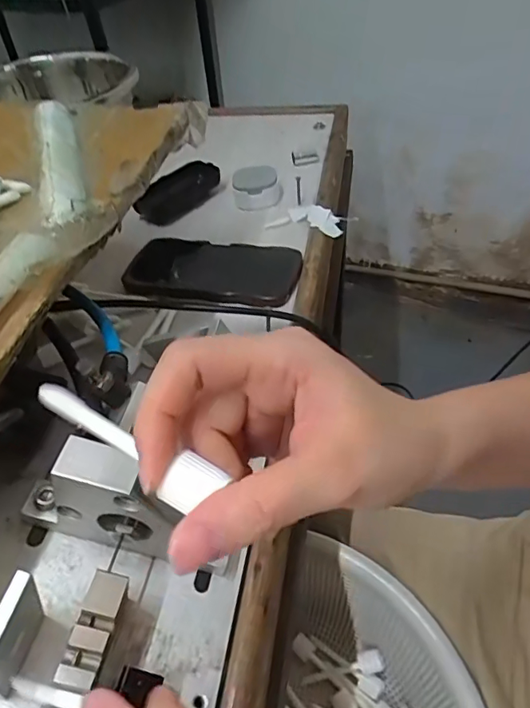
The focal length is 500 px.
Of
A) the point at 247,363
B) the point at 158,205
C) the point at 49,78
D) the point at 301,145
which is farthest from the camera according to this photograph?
the point at 301,145

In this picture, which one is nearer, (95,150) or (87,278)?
(95,150)

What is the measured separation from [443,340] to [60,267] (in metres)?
1.336

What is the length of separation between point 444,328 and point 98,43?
114.4 centimetres

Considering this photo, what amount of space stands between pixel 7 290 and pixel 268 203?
1.293 ft

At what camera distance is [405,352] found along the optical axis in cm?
151.0

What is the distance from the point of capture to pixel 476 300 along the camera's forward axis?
4.866 ft

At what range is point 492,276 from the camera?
1424 mm

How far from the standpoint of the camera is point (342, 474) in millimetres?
162

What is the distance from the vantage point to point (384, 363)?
1.502 m

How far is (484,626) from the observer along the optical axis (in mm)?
403

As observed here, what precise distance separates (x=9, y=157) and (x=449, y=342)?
50.84 inches

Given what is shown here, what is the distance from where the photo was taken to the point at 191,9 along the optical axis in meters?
1.189

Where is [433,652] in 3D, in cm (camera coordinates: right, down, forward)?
(13.6, 24.2, 40.9)

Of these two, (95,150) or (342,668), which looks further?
(342,668)

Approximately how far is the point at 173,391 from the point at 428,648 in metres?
0.375

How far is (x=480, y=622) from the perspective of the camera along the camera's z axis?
40.5 cm

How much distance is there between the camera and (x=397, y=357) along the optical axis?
1.526 meters

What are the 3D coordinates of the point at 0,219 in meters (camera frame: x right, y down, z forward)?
(-0.165, -0.084, 0.315)

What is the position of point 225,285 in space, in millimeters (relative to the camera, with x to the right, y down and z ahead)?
(-36, -63, 465)

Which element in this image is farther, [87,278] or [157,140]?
[87,278]

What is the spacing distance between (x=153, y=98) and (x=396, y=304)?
941mm

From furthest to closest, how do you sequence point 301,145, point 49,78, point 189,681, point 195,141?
point 301,145, point 49,78, point 195,141, point 189,681
